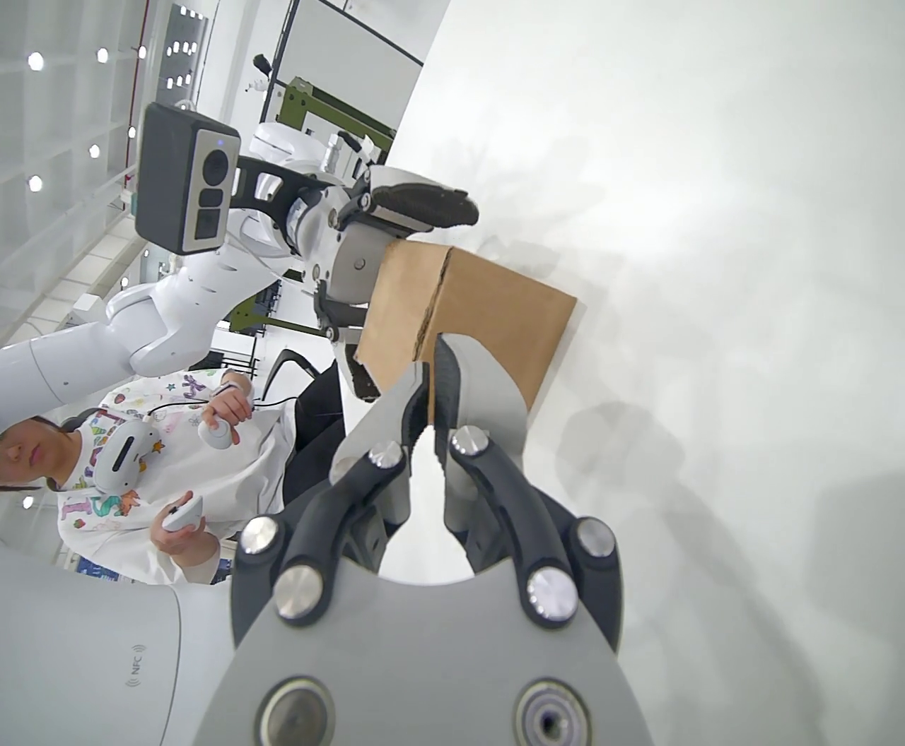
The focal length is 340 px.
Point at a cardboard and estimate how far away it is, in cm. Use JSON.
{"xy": [428, 288], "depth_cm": 15.3}
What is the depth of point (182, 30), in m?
4.308
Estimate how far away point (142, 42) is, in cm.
431.5
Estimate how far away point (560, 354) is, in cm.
18.2
